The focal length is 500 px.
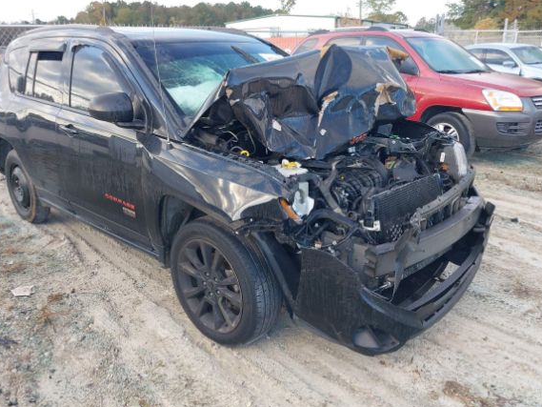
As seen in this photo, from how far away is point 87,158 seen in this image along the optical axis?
3.86 meters

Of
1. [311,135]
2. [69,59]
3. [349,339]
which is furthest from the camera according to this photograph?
[69,59]

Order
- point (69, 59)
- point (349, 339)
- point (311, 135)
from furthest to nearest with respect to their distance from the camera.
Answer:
point (69, 59) → point (311, 135) → point (349, 339)

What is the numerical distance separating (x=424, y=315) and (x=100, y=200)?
2528 mm

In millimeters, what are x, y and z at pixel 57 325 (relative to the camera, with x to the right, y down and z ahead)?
(-1508, 861, 3503)

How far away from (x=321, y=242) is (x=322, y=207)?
225 mm

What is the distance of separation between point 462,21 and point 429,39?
51.8 metres

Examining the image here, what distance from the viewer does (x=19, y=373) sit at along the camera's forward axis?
302 centimetres

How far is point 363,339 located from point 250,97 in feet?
5.07

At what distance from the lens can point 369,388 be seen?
9.33 feet

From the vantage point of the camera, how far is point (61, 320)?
3.56 meters

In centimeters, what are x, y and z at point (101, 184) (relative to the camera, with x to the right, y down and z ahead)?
(-130, -15, 380)

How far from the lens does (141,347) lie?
3.25m

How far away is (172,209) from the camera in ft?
10.9

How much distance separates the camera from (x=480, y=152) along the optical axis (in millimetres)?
7797

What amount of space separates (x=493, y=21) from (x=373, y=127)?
159 feet

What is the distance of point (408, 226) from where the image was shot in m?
2.76

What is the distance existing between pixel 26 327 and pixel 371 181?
2577mm

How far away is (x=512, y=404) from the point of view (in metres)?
2.69

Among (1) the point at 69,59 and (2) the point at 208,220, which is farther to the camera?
(1) the point at 69,59

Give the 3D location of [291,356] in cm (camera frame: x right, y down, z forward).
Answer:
(13, 96, 314)

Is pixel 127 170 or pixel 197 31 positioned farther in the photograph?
pixel 197 31
